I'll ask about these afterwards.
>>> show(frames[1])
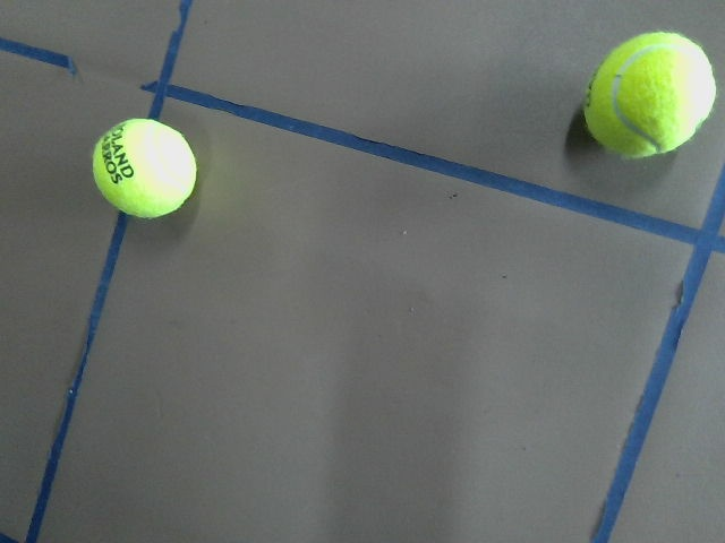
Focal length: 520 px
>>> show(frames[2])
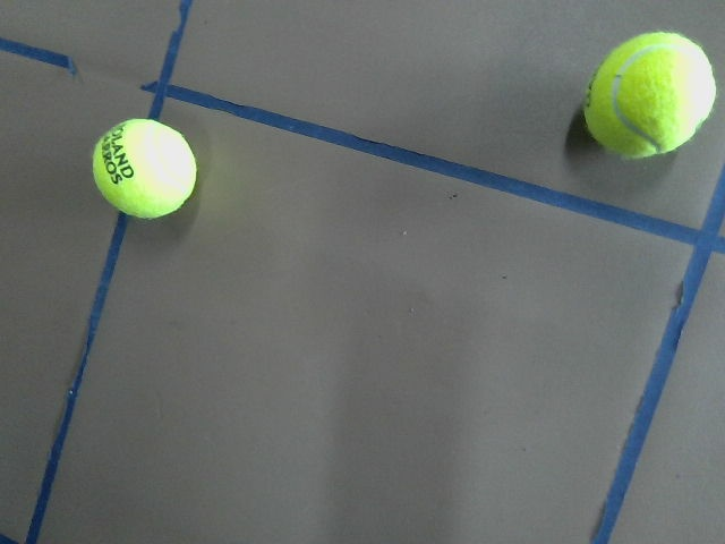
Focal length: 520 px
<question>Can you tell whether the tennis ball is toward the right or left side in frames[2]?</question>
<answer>Right</answer>
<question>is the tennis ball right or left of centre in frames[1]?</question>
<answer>Right</answer>
